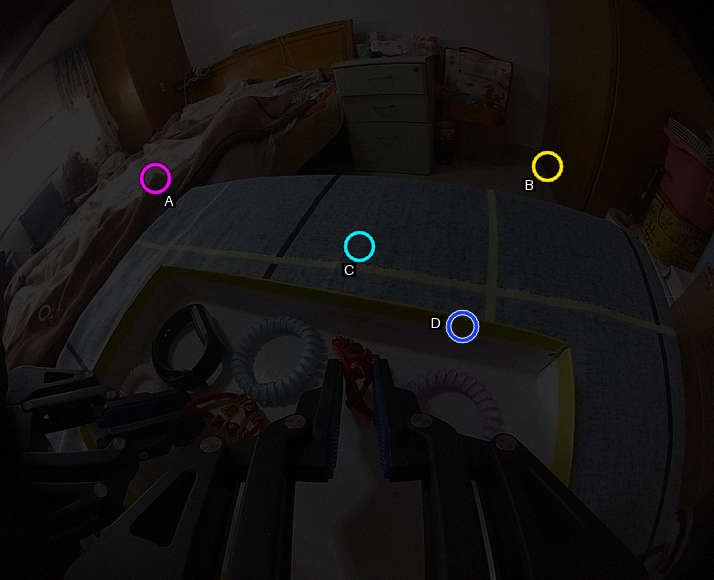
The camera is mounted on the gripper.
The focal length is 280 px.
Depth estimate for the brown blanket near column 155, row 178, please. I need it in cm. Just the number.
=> 58.2
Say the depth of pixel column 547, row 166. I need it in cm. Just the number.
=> 105.0
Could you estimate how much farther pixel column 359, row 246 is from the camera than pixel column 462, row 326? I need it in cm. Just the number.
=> 8.0
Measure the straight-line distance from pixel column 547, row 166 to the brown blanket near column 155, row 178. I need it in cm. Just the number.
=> 168.7
